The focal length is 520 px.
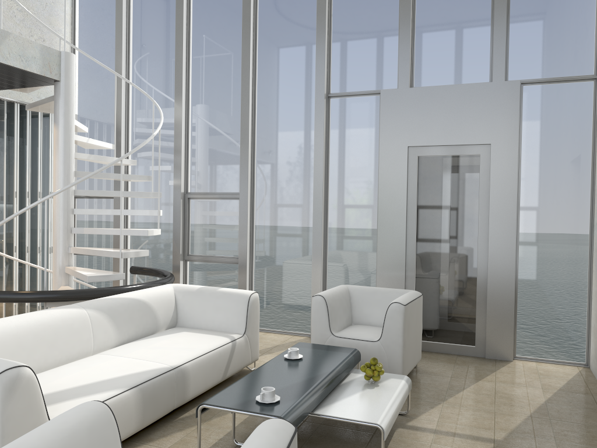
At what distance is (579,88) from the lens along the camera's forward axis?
15.9ft

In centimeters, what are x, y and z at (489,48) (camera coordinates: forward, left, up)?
(514, -190, 175)

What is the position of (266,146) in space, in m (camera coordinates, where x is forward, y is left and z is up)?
(6.03, 0.37, 0.91)

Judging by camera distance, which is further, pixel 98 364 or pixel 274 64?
pixel 274 64

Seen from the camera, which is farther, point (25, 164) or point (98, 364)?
point (25, 164)

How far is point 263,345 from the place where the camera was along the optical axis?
542 centimetres

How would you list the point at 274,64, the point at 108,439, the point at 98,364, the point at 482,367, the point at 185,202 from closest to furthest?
the point at 108,439 < the point at 98,364 < the point at 482,367 < the point at 274,64 < the point at 185,202

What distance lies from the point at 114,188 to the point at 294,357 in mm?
4153

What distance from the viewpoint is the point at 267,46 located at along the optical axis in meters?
6.00

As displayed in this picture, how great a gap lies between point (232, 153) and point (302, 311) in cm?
205

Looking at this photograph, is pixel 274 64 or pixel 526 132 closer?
pixel 526 132

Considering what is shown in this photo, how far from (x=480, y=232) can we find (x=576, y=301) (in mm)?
1080

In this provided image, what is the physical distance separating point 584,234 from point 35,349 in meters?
4.67

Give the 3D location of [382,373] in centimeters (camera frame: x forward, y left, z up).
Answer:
(340, -55, -98)

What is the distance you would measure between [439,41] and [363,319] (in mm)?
2939

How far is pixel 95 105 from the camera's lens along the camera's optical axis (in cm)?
693

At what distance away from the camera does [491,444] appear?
3.17 meters

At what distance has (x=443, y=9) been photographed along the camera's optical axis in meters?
5.29

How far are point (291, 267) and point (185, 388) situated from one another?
2.61m

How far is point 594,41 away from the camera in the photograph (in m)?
4.80

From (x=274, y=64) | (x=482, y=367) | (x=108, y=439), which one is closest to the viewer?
(x=108, y=439)

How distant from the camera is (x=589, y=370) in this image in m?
4.73

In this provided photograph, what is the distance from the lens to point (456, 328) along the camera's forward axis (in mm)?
5204
